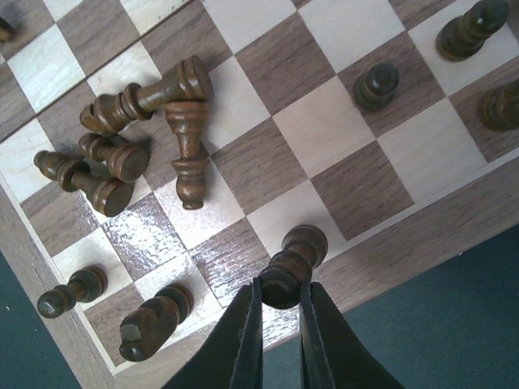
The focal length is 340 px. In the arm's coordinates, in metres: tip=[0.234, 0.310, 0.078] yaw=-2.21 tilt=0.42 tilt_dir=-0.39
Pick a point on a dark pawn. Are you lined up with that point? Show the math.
Dark pawn: pixel (461, 37)
Going straight down, the gripper lands at: (280, 300)
Error right in the picture: about 0.059 m
Error up in the picture: about 0.081 m
Picture right, in the arm's axes = (cos(yaw), sin(yaw)) = (cos(-2.21), sin(-2.21)) = (-0.597, -0.803)
Picture up, in the arm's axes = (-sin(yaw), cos(yaw)) = (0.803, -0.597)
Move = error right * picture right + error up * picture up = 0.059 * (-0.597, -0.803) + 0.081 * (0.803, -0.597) = (0.030, -0.096) m
Goal = tip + move = (0.234, 0.310) + (0.030, -0.096) = (0.264, 0.214) m
Length of the move = sqrt(0.030^2 + (-0.096)^2) = 0.101 m
Lined up (within 0.02 m)? 0.101 >= 0.02, so no
